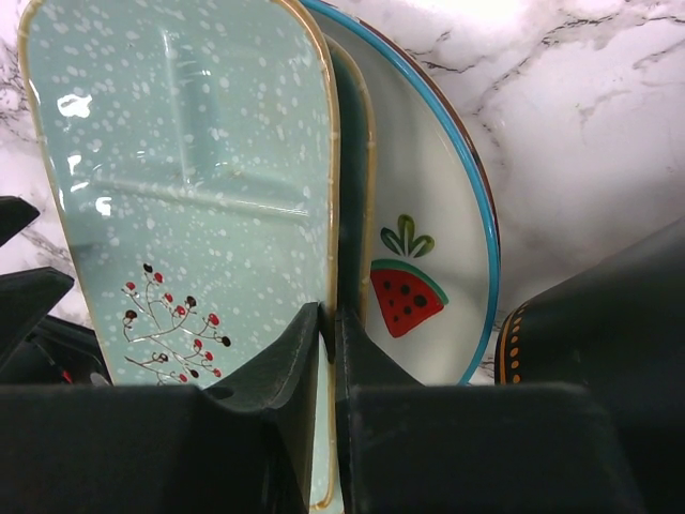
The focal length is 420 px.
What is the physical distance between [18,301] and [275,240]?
9.7 cm

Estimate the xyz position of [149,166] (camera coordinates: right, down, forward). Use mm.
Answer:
(-77, -36, 163)

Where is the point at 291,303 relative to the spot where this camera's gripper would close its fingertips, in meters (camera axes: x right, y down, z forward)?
(-0.015, -0.002, 0.017)

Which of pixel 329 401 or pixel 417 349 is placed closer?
pixel 329 401

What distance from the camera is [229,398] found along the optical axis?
0.07 metres

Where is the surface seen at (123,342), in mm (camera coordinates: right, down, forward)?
(-112, 42, 210)

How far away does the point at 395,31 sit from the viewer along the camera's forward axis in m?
0.15

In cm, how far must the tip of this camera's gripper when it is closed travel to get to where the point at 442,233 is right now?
5.1

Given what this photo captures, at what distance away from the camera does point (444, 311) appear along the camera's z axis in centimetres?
16.6

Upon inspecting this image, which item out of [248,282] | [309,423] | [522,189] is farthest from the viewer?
[248,282]

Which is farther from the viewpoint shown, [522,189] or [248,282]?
[248,282]

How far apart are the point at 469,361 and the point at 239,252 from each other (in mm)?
101

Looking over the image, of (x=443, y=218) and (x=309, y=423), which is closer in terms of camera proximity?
(x=309, y=423)

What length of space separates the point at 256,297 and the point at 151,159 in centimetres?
6.8

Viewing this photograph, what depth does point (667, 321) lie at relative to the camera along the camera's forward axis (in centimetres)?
8.1

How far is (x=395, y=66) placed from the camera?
124mm

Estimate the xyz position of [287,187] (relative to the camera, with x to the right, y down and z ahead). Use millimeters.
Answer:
(-20, -24, 143)

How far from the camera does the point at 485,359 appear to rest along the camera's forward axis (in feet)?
0.62

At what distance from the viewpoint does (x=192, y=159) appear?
0.508 feet

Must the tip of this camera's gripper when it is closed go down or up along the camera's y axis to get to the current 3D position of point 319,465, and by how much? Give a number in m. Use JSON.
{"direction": "down", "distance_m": 0.066}

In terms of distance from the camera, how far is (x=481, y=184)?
127 mm

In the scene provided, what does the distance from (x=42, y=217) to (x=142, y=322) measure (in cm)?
19.6

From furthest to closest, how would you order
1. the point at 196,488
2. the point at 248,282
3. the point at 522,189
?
the point at 248,282, the point at 522,189, the point at 196,488

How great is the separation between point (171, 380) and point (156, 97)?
0.464 ft

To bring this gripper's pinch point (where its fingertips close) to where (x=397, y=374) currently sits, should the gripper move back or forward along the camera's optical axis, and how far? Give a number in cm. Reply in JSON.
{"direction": "back", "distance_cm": 6.4}

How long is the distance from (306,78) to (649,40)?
0.10 metres

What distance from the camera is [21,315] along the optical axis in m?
0.15
